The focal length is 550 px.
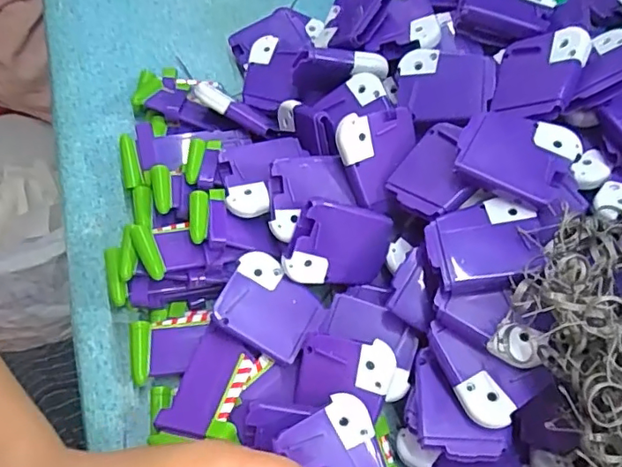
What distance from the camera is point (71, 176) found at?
0.401 meters

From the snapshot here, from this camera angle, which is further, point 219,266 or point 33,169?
point 33,169

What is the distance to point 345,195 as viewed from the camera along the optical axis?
34.1 cm

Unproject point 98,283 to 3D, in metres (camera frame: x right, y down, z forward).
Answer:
(-0.140, 0.033, 0.361)

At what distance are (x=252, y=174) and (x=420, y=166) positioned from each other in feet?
0.346

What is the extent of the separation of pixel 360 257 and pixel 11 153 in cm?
73.9

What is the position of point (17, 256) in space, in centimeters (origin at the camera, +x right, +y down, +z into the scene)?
(-37.5, 2.9, 70.5)

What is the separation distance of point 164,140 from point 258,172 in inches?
3.23

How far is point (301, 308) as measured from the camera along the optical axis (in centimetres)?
33.1

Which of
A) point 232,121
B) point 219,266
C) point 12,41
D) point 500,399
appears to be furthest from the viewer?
point 12,41

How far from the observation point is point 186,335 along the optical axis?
0.337 meters

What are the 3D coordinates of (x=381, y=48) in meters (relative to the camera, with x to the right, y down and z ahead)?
(0.049, -0.127, 0.378)

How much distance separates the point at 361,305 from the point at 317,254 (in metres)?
0.044

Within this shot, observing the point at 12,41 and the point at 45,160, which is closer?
the point at 12,41

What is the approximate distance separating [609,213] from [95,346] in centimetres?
30.8

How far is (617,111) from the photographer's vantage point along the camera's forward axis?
306mm

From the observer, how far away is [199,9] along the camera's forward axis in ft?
1.641

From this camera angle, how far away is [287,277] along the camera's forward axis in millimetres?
334

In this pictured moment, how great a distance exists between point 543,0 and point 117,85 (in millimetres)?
325

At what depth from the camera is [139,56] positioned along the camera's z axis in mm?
461

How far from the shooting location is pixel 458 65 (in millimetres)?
355

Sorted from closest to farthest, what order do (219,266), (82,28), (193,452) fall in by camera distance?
(193,452)
(219,266)
(82,28)

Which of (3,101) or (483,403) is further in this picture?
(3,101)
